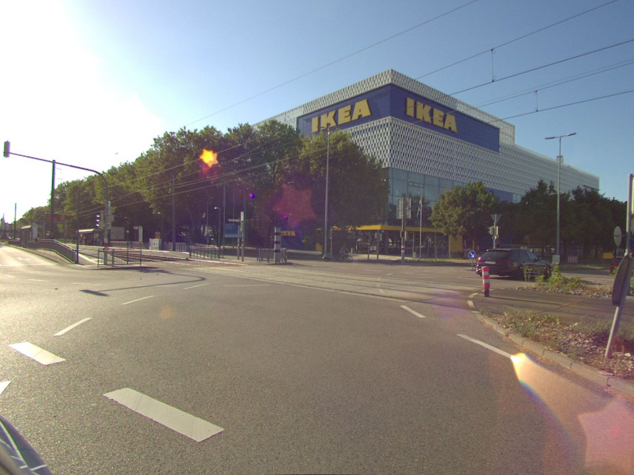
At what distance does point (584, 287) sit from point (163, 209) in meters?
64.2

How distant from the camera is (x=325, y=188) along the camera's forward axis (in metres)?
50.2

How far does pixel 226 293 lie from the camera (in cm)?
1152

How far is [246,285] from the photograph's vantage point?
13660 mm

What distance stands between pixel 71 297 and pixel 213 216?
2447 inches

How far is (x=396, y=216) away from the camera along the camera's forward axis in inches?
1494

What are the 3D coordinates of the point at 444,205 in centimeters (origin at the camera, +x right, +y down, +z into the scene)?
(1804, -445, 5553)

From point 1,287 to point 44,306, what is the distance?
582cm

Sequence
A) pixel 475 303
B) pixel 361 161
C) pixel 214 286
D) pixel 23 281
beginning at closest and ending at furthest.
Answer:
pixel 475 303, pixel 214 286, pixel 23 281, pixel 361 161

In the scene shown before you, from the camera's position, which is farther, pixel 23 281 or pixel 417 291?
pixel 23 281

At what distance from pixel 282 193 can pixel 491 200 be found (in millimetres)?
29496

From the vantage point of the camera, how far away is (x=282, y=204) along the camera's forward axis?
57.3 meters

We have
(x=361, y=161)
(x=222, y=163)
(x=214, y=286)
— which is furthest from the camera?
(x=222, y=163)

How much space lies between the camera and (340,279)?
16.7 m

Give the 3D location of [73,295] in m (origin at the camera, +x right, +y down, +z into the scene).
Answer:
(-6.97, 1.60, 11.35)

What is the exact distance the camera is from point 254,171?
198 feet

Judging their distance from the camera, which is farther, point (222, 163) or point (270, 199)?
point (222, 163)

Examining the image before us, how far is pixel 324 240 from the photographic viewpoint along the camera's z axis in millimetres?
51639

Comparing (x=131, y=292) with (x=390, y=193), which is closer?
(x=131, y=292)

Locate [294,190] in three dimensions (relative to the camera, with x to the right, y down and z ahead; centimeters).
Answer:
(-331, -688, 5884)

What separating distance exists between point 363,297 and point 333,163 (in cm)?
4210

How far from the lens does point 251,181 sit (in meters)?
59.0

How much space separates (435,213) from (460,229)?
7676 millimetres
